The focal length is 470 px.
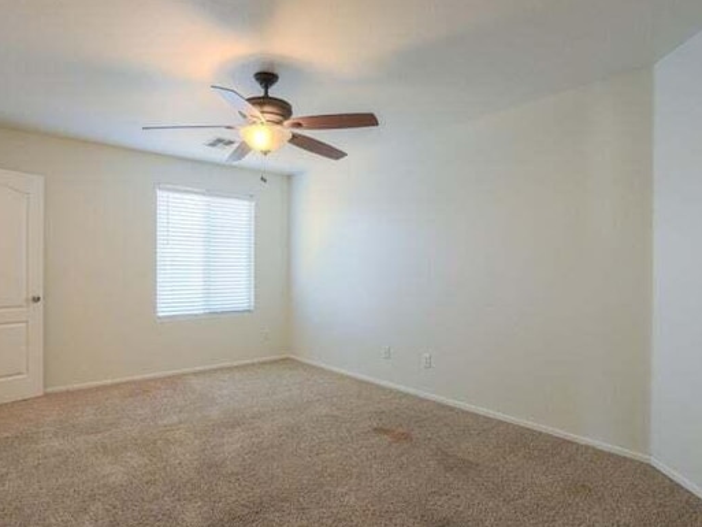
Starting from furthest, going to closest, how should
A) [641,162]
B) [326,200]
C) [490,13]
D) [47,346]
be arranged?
[326,200]
[47,346]
[641,162]
[490,13]

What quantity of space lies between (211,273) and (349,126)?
3206 millimetres

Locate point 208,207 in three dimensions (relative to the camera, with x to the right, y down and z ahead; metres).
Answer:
(-1.71, -0.67, 5.48)

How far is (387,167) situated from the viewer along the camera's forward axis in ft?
15.9

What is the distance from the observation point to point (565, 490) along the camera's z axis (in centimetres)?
263

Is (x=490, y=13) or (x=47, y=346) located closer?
(x=490, y=13)

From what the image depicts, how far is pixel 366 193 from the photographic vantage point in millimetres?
5090

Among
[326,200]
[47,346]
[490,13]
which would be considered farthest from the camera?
[326,200]

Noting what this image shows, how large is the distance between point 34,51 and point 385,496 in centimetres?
324

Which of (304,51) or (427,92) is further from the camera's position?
(427,92)

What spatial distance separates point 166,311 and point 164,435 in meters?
2.09

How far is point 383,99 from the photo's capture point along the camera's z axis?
3.52 m

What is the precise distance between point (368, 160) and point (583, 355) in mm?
2827

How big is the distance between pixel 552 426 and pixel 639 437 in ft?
1.93

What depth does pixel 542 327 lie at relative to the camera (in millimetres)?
3592

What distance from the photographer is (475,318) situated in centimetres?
404

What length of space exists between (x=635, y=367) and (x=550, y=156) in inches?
61.9

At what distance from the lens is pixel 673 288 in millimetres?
2821

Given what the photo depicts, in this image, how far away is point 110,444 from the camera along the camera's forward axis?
3102 millimetres

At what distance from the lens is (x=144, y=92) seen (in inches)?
130

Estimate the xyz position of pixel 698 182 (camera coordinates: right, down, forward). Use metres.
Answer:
(1.89, -0.44, 2.65)

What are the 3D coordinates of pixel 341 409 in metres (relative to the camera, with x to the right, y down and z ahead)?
(-0.09, 1.26, 3.99)

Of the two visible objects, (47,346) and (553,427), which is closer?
(553,427)
